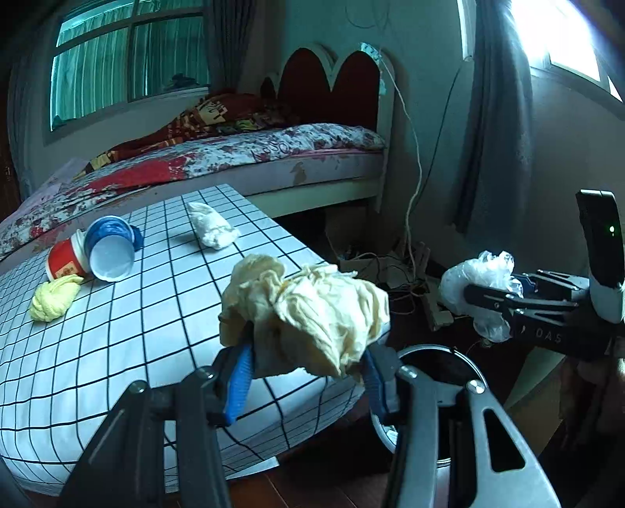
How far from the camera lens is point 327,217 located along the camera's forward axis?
3.272 feet

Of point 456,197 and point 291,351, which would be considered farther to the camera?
point 456,197

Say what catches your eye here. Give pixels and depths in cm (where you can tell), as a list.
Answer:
- yellow wad [53,299]
- crumpled cream tissue wad [309,313]: 8.9 cm
- red cup [65,266]
- bed [234,160]: 60.2 cm
- grid-pattern table [117,324]: 19.0 cm
- curtain [496,117]

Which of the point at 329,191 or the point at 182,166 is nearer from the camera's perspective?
the point at 182,166

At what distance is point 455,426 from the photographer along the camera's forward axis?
0.183 ft

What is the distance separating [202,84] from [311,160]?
1.663 meters

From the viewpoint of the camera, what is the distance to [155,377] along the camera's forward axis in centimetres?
15.0

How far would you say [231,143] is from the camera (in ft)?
2.100

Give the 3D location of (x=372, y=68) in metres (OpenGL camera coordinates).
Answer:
(0.291, 0.851, -0.735)

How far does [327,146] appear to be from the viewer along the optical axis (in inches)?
30.37

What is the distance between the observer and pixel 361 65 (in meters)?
0.768

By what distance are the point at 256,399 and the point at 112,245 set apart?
24.8 centimetres

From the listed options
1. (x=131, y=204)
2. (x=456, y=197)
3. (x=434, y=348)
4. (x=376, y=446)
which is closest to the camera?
(x=434, y=348)

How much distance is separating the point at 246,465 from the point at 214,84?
2224mm

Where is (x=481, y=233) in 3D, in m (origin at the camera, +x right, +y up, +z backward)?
(0.501, 0.094, -0.540)

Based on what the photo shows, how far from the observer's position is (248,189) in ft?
2.206

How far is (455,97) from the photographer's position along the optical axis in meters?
0.487

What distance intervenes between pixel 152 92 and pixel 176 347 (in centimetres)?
224.0
